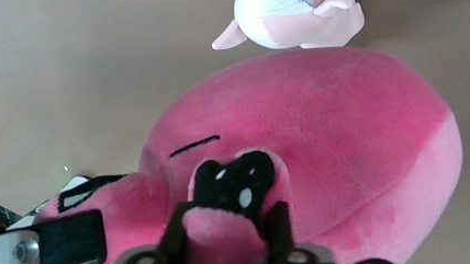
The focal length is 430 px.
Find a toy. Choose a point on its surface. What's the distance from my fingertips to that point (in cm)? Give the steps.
Where the fingertips would meet: pixel (231, 224), depth ≈ 16.4 cm
Toy: pixel (336, 133), depth ≈ 18.5 cm
Ahead = object depth - fingertip depth = 18.5 - 16.4 = 2.1 cm
Right of the fingertips ≈ 4.4 cm
Down from the fingertips ≈ -3.2 cm
Total distance = √(ahead² + right² + down²) = √(2.1² + 4.4² + (-3.2)²) = 5.8 cm
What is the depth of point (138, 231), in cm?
18.9
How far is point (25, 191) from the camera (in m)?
1.27
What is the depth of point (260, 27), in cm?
44.5
